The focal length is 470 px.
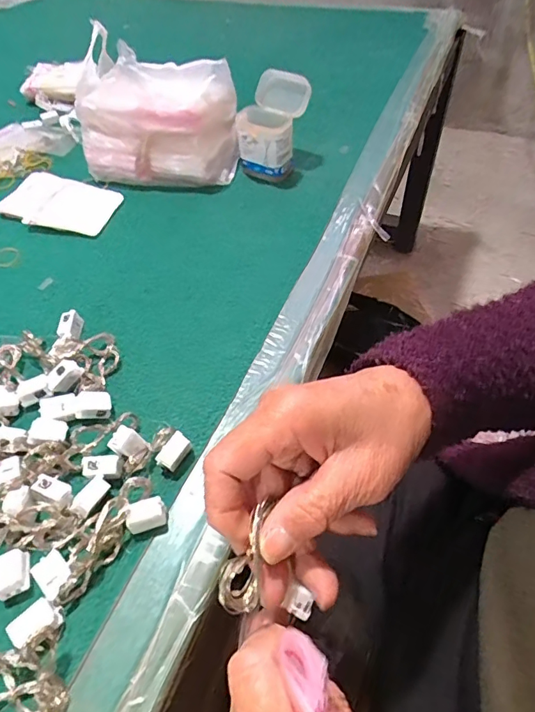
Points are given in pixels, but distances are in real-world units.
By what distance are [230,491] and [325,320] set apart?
26.8 centimetres

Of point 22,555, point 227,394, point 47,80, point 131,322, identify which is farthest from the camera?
point 47,80

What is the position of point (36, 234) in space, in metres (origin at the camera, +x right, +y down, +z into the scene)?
(-0.272, -0.144, 0.551)

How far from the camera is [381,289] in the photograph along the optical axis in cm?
101.8

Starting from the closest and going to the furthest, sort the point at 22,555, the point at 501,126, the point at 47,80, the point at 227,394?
the point at 22,555 < the point at 227,394 < the point at 47,80 < the point at 501,126

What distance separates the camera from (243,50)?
3.255 feet

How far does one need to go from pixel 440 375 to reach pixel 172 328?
28.8cm

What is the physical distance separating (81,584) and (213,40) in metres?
1.086

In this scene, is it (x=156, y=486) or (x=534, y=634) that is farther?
(x=156, y=486)

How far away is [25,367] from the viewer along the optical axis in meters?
0.435

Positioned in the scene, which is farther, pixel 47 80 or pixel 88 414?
pixel 47 80

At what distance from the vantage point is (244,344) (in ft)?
1.438

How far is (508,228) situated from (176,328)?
125.8 centimetres

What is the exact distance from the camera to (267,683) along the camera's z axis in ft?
0.627

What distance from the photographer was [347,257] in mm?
502

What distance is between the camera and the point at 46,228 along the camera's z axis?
1.814ft

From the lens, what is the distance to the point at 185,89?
0.522 meters

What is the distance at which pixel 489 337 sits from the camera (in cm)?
26.3

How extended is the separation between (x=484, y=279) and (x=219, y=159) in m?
0.971

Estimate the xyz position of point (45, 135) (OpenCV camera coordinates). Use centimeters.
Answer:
(-33.0, -32.8, 69.1)

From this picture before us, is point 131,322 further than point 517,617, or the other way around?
point 131,322

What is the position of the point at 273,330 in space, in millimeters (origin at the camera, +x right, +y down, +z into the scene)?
(6, -24, 445)

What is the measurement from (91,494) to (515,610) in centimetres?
27.5
